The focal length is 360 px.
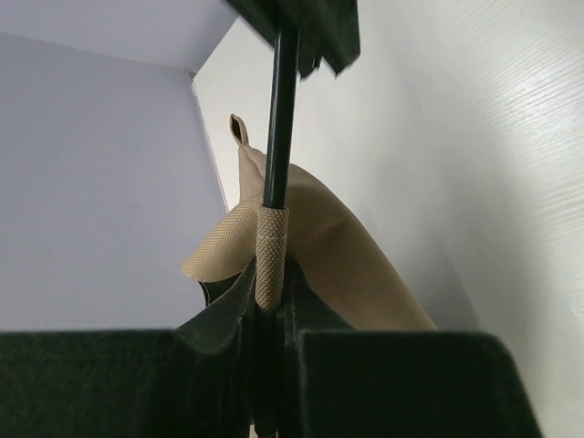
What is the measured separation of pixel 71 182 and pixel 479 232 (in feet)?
1.813

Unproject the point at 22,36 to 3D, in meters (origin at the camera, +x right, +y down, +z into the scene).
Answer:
(-0.416, -0.285, 0.542)

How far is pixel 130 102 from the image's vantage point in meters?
0.624

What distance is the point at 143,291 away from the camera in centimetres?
55.2

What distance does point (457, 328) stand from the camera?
1.282ft

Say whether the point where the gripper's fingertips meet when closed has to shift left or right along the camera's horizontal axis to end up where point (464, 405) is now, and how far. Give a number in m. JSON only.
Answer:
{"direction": "right", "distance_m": 0.021}

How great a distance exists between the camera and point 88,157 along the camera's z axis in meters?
0.554

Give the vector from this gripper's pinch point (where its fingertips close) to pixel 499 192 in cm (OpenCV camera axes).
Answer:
(20.8, -4.9, 19.9)

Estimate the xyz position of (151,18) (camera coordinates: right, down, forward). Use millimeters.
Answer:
(-246, -351, 606)

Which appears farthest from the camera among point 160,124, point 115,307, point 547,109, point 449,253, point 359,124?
point 160,124

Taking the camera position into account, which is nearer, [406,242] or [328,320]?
[328,320]

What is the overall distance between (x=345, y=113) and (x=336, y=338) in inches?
18.19

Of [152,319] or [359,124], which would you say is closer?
[359,124]

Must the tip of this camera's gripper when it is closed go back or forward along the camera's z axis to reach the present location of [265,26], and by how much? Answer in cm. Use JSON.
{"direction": "back", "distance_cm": 5.8}

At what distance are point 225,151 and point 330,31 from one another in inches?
23.10

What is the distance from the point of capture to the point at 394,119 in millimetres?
418

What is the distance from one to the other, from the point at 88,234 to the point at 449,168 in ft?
1.632

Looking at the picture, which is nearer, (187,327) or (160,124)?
(187,327)

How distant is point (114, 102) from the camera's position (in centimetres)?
60.6

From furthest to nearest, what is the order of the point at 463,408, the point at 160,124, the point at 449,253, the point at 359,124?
1. the point at 160,124
2. the point at 359,124
3. the point at 449,253
4. the point at 463,408

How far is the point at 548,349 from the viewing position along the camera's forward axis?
33.2cm

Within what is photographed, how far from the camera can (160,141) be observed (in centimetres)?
64.1

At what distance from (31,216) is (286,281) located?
0.515 m

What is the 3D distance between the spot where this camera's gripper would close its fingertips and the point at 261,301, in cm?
5.1

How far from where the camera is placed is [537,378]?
341 mm

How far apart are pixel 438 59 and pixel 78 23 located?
563 millimetres

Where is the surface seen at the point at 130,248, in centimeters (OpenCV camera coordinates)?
(-25.7, 4.0, 55.7)
